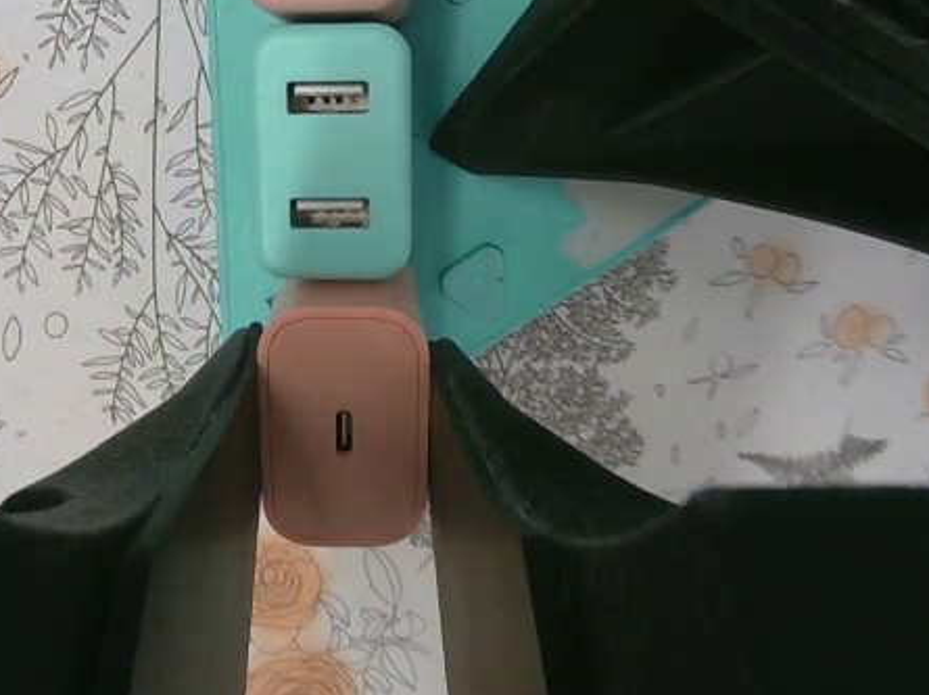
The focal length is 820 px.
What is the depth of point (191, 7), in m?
0.194
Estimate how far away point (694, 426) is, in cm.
23.8
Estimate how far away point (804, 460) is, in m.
0.246
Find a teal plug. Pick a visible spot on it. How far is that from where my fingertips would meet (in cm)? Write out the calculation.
Where the fingertips would meet: pixel (347, 353), depth ≈ 14.9 cm
Teal plug: pixel (332, 82), depth ≈ 12.4 cm
Forward = object depth - fingertip depth = 12.4 - 14.9 = -2.5 cm
Right of the fingertips ≈ -0.2 cm
Down from the fingertips ≈ -4.4 cm
Straight-line distance = √(forward² + right² + down²) = √((-2.5)² + (-0.2)² + (-4.4)²) = 5.1 cm
